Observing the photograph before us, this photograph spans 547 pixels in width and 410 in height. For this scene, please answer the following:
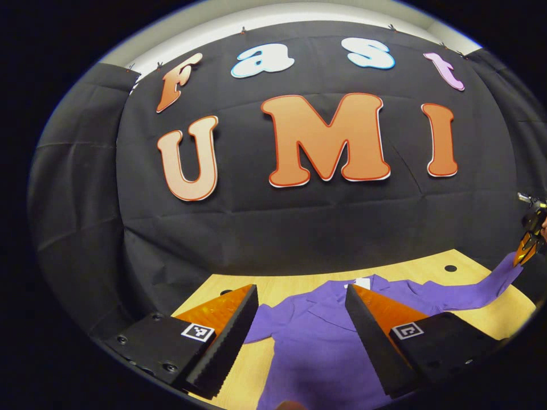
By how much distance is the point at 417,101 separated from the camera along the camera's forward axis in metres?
0.369

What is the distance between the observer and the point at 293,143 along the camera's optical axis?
20.09 inches

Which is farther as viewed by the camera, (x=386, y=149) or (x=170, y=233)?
(x=170, y=233)

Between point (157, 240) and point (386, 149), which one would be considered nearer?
point (386, 149)

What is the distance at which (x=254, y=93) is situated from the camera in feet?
1.628

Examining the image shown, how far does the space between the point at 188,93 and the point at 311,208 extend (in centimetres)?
70.8

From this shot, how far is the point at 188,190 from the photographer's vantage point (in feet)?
2.084

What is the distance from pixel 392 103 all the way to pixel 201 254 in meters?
0.978

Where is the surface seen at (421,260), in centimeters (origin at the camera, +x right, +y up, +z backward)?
(61.5, -26.8, -54.6)

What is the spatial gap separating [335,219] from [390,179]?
0.236 m

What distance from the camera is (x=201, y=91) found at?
526 millimetres

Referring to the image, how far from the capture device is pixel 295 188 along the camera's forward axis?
0.560 meters

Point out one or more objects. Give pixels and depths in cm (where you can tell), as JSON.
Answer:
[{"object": "white tag", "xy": [362, 282]}, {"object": "purple garment", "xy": [322, 341], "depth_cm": 31.9}, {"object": "long sleeve", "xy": [464, 288]}]

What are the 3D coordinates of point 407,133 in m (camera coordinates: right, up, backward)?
(0.412, 0.266, -0.417)

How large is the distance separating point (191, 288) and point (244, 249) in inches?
17.77

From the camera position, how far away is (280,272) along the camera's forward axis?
28.01 inches

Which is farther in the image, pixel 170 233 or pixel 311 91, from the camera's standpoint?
pixel 170 233

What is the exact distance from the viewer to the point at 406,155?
440 mm
